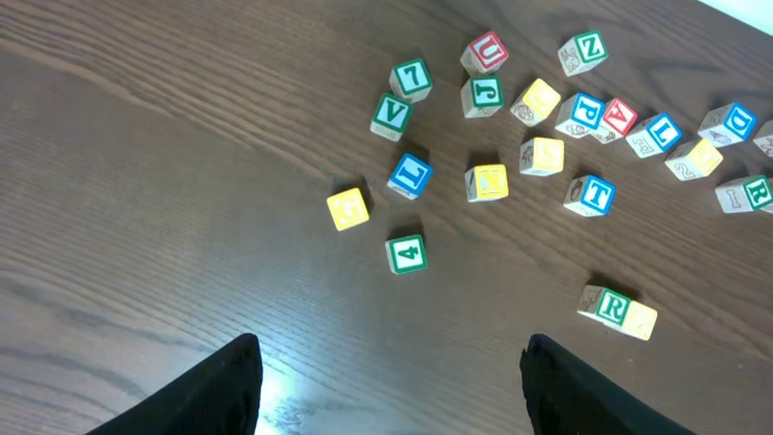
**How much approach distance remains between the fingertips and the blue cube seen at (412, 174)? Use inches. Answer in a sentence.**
The blue cube seen at (412, 174) lies ahead of the gripper tips, along the gripper axis, by 10.4 inches.

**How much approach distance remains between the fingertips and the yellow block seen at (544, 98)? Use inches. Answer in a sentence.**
The yellow block seen at (544, 98) lies ahead of the gripper tips, along the gripper axis, by 12.5 inches.

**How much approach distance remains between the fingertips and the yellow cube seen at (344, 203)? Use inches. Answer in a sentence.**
The yellow cube seen at (344, 203) lies ahead of the gripper tips, along the gripper axis, by 9.7 inches.

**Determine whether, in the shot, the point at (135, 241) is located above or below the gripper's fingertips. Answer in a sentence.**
The point at (135, 241) appears above the gripper's fingertips in the shot.

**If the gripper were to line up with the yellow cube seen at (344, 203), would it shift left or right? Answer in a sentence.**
Horizontally, the yellow cube seen at (344, 203) is offset from the gripper to the left.

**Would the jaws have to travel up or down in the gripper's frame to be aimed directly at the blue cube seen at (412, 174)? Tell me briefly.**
It's down.

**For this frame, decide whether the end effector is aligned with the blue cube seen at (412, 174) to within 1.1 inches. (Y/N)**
N

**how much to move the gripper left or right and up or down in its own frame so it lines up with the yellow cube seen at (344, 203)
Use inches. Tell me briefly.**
It's 1.5 inches left and 2.7 inches down.

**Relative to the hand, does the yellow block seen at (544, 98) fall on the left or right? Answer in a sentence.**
To reach the yellow block seen at (544, 98), the hand has to go right.

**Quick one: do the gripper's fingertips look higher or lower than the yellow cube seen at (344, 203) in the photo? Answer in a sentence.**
The gripper's fingertips are lower in the photo.

